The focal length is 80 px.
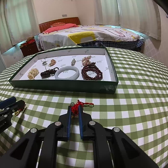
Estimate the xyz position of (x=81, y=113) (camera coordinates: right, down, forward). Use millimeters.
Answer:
(-3, 38, 99)

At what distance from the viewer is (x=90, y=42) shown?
0.556 m

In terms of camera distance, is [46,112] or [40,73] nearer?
[46,112]

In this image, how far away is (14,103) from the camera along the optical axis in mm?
109

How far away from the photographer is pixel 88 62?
0.249 meters

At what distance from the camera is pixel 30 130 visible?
5.4 centimetres

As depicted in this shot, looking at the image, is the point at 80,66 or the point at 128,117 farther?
the point at 80,66

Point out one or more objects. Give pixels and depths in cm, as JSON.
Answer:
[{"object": "tray", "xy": [64, 86], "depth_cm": 16.6}]

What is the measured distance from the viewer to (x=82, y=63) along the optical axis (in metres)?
0.259

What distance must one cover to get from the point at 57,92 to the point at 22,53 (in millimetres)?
2588

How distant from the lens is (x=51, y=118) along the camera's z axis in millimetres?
131

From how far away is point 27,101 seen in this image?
0.162 meters

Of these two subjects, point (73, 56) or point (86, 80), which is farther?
point (73, 56)

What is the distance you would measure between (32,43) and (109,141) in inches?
90.80

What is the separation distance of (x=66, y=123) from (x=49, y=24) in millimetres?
2708

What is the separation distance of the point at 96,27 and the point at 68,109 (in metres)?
1.533

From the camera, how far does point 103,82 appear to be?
0.142m

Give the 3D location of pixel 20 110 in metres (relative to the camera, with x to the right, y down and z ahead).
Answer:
(-0.151, 0.063, 0.138)
